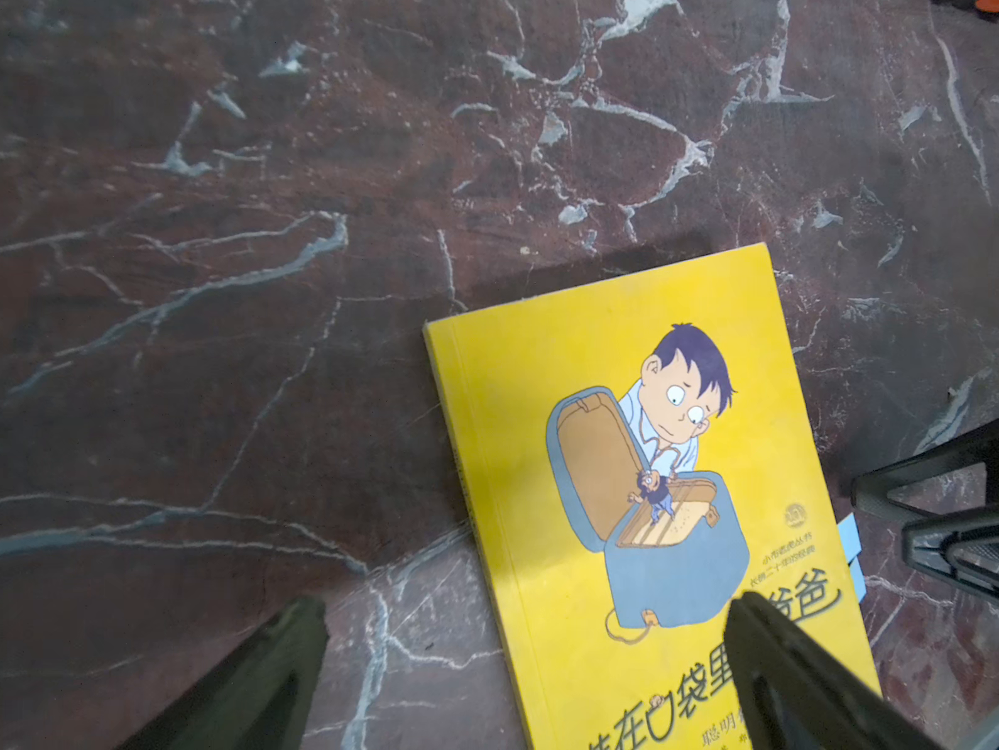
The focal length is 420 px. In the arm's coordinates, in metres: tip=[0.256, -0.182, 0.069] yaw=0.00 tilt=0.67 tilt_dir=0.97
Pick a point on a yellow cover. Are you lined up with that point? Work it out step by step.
Yellow cover: at (620, 669)
Spot straight below the gripper: (457, 536)
Offset right in the image ≈ 0.056 m
Offset up in the image ≈ -0.047 m
Image right, in the arm's axes = (cos(yaw), sin(yaw)) = (cos(0.00), sin(0.00)) = (1.000, 0.000)
Image up, in the arm's axes = (-sin(yaw), cos(yaw)) = (0.000, 1.000)
Move = offset right × image right + offset up × image up = 0.056 × (1.000, 0.000) + (-0.047) × (0.000, 1.000) = (0.056, -0.047) m
Goal = tip + move = (0.256, -0.182) + (0.056, -0.047) = (0.312, -0.229) m
Distance to move = √(0.056² + (-0.047)²) = 0.073 m
Lined up (within 0.02 m)? 0.073 ≥ 0.02, so no
